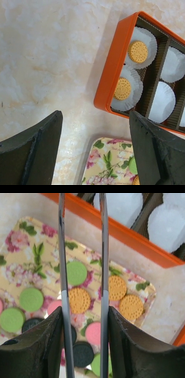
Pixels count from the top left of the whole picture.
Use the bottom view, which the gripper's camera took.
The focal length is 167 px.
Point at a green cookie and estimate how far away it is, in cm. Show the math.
Location: (76, 272)
Opposite edges: (77, 260), (77, 285)
Apparent span = 285 - 260 = 25 px
Physical span ~ 4.7 cm
Depth = focal length * physical span / apparent span = 167 * 4.7 / 25 = 31.4 cm
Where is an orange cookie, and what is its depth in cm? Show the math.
Location: (79, 300)
Opposite edges: (78, 288), (81, 313)
Apparent span = sqrt((81 - 78)**2 + (313 - 288)**2) = 25 px
Physical span ~ 4.7 cm
Depth = focal length * physical span / apparent span = 167 * 4.7 / 25 = 31.4 cm
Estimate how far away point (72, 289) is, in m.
0.31
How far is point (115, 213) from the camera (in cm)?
32.7
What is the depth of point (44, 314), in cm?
31.1
